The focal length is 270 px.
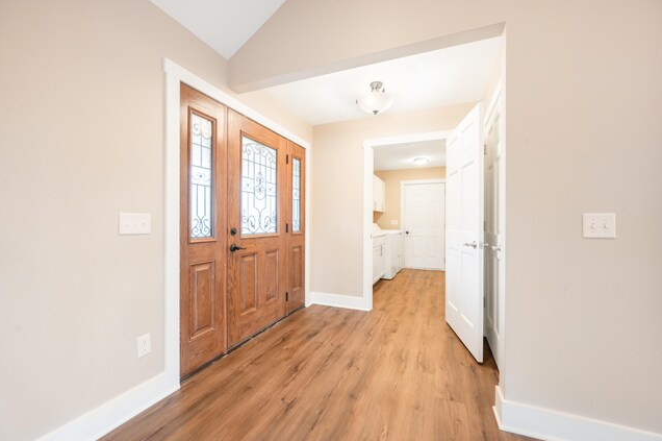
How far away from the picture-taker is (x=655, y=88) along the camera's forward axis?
1299mm

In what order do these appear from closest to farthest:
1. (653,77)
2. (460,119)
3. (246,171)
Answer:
(653,77)
(246,171)
(460,119)

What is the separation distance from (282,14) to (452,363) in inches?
119

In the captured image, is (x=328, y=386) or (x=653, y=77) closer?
(x=653, y=77)

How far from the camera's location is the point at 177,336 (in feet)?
6.05

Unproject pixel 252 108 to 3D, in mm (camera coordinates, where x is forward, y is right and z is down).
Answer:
(2625, -764, -1081)

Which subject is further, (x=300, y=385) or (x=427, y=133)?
(x=427, y=133)

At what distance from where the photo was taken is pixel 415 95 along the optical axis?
113 inches

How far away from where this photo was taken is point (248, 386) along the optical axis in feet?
6.15

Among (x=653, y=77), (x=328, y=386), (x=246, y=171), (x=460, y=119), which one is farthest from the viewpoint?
(x=460, y=119)

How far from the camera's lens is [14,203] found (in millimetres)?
1156

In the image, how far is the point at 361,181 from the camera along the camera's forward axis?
352cm

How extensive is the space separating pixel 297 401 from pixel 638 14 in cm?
277

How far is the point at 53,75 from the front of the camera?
1269 mm

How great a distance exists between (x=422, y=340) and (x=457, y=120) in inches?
95.0

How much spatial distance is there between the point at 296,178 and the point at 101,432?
273 cm

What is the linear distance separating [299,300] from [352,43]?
112 inches

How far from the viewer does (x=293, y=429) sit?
149 centimetres

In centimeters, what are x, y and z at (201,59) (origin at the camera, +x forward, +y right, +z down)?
(203, -97, -120)

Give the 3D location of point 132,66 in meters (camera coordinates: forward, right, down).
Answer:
(1.59, -1.16, -0.90)

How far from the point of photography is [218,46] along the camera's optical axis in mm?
2128

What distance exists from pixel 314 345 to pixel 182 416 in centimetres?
116

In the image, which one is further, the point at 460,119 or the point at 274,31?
the point at 460,119
